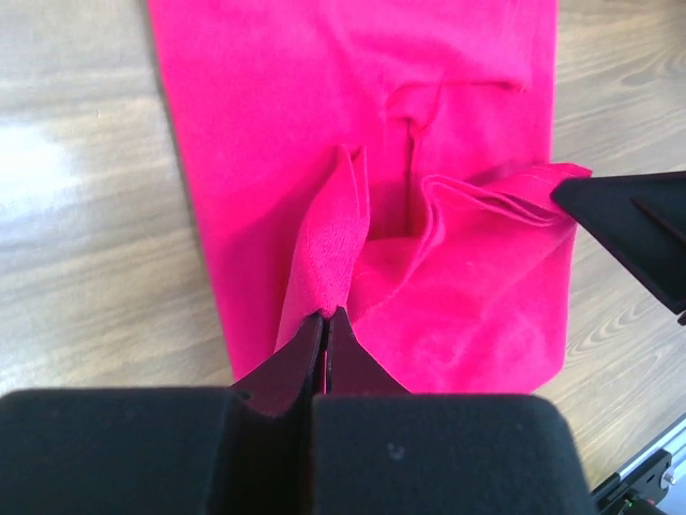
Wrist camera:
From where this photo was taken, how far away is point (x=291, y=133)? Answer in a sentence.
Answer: I'd estimate 19.6cm.
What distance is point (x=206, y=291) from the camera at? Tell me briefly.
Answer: About 19.9cm.
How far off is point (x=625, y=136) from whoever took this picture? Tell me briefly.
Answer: Around 33.0cm.
